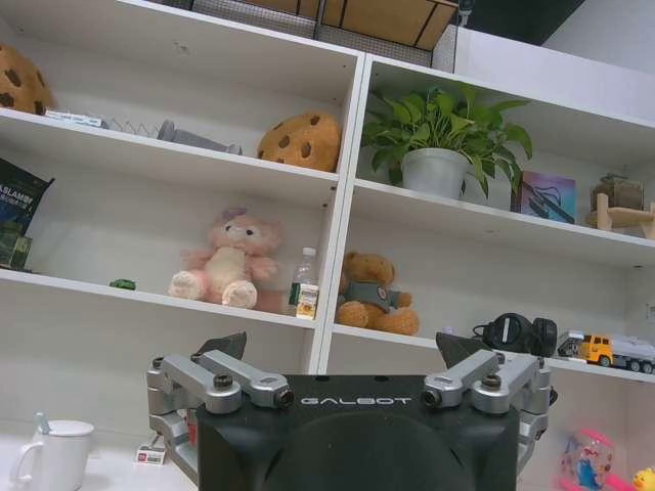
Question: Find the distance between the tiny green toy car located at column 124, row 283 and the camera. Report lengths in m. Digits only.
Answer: 0.881

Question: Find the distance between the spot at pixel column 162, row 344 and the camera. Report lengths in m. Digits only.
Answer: 1.032

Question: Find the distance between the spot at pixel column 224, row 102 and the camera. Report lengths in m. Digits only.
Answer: 1.171

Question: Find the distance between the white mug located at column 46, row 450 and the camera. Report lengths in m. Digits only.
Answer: 0.624

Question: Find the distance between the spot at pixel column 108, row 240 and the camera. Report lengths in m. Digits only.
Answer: 1.061

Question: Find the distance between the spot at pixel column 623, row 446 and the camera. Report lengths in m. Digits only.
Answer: 1.165

